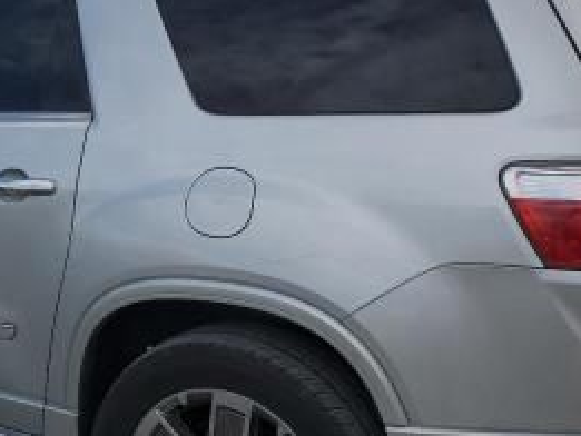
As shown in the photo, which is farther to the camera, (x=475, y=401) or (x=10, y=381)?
(x=10, y=381)

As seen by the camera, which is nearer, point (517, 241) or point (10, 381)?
point (517, 241)

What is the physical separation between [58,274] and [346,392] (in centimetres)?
82

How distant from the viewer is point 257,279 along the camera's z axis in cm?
290

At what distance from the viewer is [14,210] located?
326cm

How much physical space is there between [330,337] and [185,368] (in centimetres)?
39

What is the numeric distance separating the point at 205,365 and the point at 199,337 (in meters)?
0.08

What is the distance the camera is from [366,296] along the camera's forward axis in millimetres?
2789

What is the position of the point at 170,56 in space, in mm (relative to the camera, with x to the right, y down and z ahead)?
(-303, -407, 3168)

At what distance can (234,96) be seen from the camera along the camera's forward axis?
305cm

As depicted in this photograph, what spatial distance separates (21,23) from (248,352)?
1202 mm

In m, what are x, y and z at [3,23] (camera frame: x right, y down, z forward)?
(-0.81, -0.55, 3.50)

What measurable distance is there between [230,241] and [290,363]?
314 mm

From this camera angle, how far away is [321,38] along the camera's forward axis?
3013 mm

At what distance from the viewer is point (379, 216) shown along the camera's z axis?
280cm

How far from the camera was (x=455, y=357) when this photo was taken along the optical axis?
2.74 m

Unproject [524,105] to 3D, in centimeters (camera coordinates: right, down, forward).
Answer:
(49, -24, 278)

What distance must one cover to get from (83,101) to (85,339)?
0.62 metres

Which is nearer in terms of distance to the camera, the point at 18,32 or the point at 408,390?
the point at 408,390

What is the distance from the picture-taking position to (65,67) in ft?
10.9

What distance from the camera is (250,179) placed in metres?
2.95
